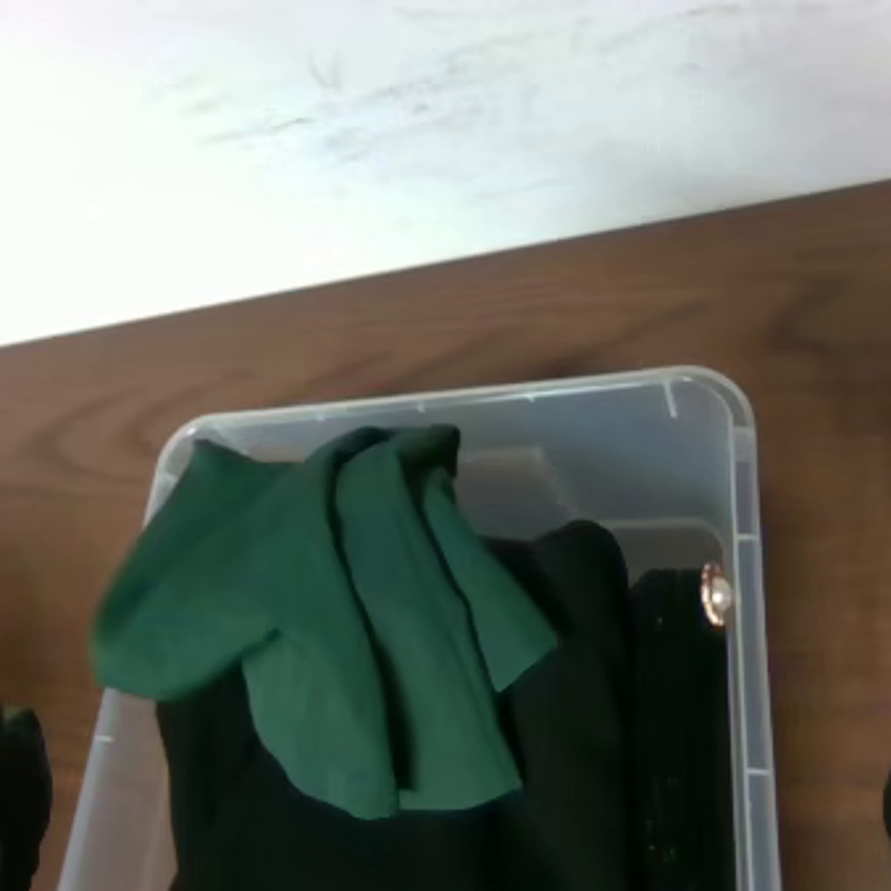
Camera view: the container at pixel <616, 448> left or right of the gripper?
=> right
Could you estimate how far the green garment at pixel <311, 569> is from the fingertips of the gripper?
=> around 0.236 m
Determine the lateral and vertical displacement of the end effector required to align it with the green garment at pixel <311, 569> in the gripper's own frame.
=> left by 0.060 m, down by 0.097 m
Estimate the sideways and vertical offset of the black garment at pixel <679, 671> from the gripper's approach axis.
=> right by 0.078 m, down by 0.127 m
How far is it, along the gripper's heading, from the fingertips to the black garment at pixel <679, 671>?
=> around 0.184 m
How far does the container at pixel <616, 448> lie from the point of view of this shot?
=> around 0.404 m
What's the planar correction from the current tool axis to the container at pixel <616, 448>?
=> right by 0.069 m, down by 0.087 m
